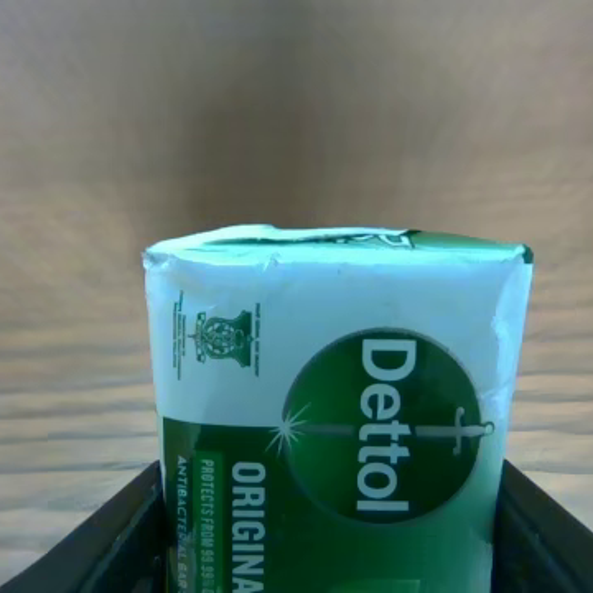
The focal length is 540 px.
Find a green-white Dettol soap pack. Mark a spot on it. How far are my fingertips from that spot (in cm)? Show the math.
Where the fingertips would meet: at (310, 487), depth ≈ 9.5 cm
Green-white Dettol soap pack: at (338, 331), depth ≈ 7.1 cm
Forward = object depth - fingertip depth = 7.1 - 9.5 = -2.4 cm
Right of the fingertips ≈ 0.4 cm
Down from the fingertips ≈ -2.9 cm
Distance = sqrt(forward^2 + right^2 + down^2) = sqrt((-2.4)^2 + 0.4^2 + (-2.9)^2) = 3.8 cm
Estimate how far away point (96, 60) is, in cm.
20.7
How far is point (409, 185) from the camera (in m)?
0.211
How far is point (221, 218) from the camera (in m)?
0.207
